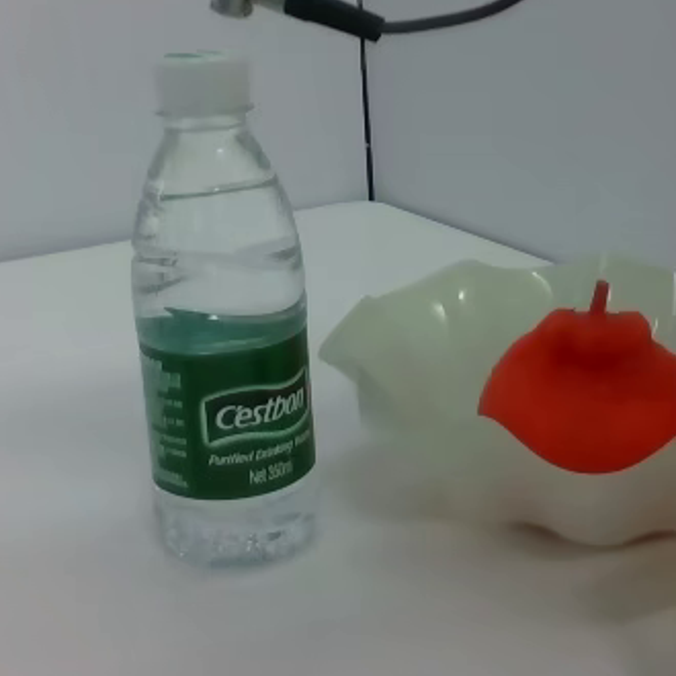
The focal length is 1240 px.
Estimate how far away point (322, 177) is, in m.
0.952
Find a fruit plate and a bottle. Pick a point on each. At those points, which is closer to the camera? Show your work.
Fruit plate: pixel (416, 347), depth: about 55.1 cm
Bottle: pixel (218, 248), depth: about 40.8 cm
Comparison: 40.8 < 55.1
Closer to the camera: bottle
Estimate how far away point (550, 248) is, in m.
0.782
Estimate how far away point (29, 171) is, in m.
0.846
